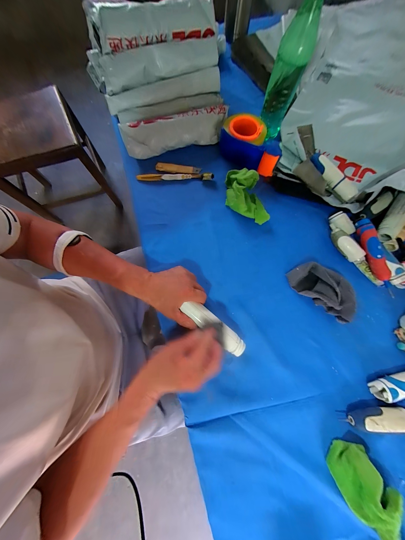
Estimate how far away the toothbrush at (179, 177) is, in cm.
42.5
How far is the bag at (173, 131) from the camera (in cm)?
43.7
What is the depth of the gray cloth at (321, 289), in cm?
35.3
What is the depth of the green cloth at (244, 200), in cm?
39.8
